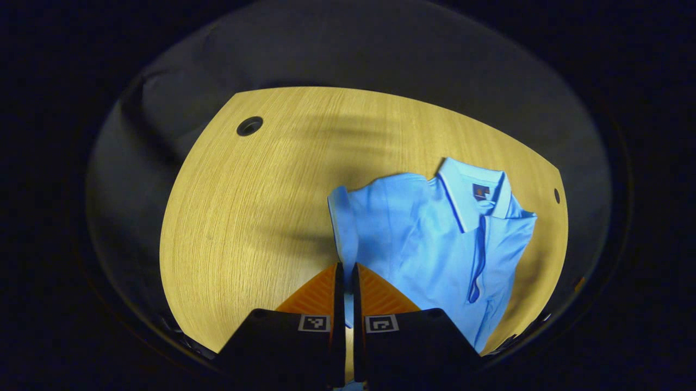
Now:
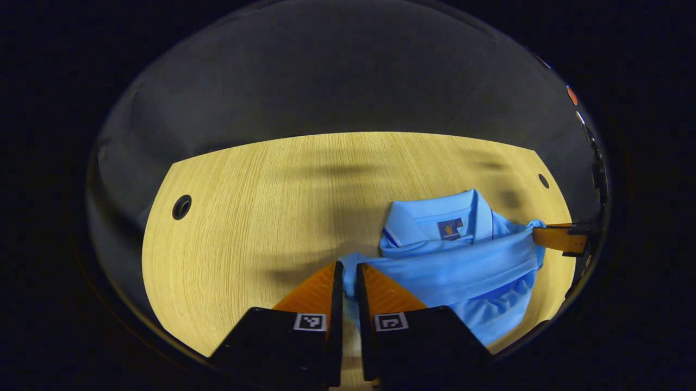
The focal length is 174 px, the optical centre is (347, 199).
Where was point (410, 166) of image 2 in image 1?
[460, 139]
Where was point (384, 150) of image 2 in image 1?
[443, 121]
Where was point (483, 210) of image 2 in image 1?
[505, 191]
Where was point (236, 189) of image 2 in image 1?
[316, 120]
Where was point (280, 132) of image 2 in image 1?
[361, 84]
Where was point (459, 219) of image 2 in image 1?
[487, 188]
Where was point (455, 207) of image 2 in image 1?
[487, 178]
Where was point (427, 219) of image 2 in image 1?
[467, 178]
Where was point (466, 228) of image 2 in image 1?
[491, 196]
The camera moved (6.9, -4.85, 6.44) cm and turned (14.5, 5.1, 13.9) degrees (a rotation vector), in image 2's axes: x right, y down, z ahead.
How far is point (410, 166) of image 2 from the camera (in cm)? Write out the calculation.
Same point in image 1: (460, 139)
Lens distortion: too large to triangulate
Estimated depth ≈ 26.8 cm
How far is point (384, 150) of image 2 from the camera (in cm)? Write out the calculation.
Same point in image 1: (443, 121)
Lens distortion: too large to triangulate
Estimated depth ≈ 28.8 cm
